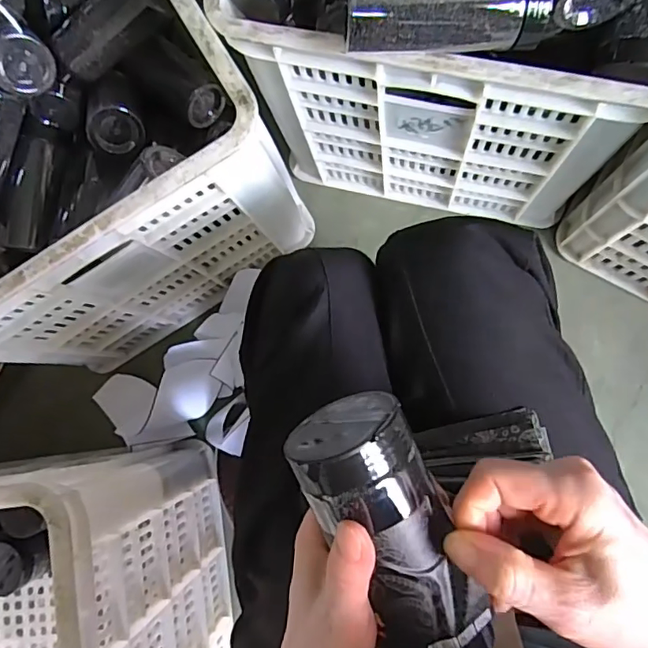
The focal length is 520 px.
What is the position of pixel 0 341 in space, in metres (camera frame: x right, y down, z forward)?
(-0.331, 0.018, 0.547)

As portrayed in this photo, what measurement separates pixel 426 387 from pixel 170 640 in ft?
1.367

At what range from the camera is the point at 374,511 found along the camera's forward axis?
0.257 m

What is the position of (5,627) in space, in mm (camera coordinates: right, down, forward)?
(-483, 460, 814)

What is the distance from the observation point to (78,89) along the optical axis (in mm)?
656

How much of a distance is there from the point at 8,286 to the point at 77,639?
299 mm

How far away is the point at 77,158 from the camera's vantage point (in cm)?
65.1

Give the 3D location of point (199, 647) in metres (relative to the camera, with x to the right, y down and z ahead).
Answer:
(-0.152, 0.398, 0.652)

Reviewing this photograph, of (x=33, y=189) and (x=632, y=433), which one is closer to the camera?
(x=33, y=189)

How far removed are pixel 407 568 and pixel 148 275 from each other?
0.470 meters

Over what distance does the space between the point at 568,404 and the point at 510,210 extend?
403 millimetres

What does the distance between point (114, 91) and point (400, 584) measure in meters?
0.651

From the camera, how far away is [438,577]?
262mm

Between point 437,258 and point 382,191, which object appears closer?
point 437,258

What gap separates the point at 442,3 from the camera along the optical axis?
0.383 metres

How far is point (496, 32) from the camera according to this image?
0.399 meters

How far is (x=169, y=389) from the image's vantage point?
0.736 metres

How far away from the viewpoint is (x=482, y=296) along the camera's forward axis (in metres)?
0.401

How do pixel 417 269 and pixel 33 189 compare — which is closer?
pixel 417 269

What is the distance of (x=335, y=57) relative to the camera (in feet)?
1.545

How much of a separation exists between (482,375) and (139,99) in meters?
0.561

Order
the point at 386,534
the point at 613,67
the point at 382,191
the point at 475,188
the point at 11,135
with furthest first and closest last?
1. the point at 382,191
2. the point at 475,188
3. the point at 11,135
4. the point at 613,67
5. the point at 386,534

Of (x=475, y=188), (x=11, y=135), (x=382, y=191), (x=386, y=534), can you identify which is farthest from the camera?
(x=382, y=191)
